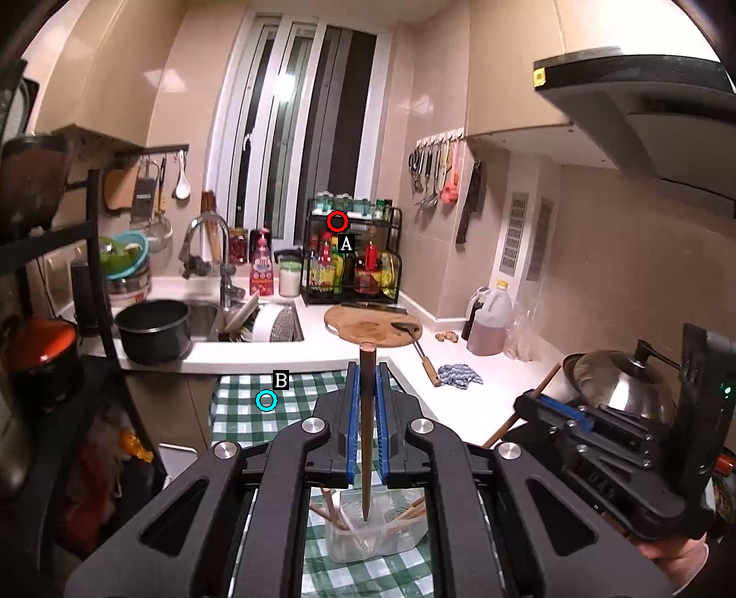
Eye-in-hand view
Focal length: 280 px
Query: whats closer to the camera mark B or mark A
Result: mark B
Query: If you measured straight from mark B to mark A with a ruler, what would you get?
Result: about 0.796 metres
